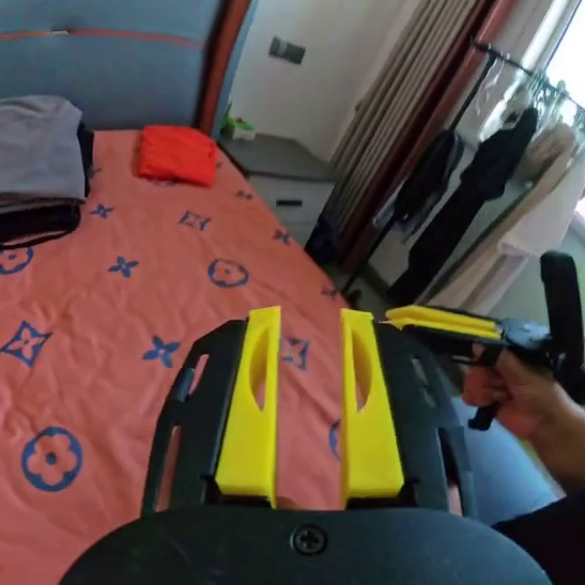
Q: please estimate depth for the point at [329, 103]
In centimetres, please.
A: 143
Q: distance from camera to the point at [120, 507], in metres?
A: 0.23
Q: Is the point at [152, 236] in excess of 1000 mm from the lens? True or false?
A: false
